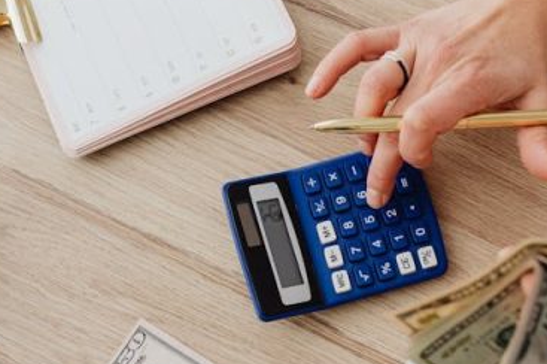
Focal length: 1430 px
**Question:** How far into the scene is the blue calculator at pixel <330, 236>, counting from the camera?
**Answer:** approximately 82 centimeters

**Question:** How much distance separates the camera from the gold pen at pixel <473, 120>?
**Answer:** approximately 81 centimeters

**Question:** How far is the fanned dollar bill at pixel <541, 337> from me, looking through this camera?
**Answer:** approximately 66 centimeters

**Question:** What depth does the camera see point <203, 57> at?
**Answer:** approximately 83 centimeters

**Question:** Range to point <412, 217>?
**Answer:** approximately 82 centimeters

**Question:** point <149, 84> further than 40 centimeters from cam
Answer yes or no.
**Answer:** yes

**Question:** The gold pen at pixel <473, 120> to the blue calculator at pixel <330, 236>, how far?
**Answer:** approximately 11 centimeters

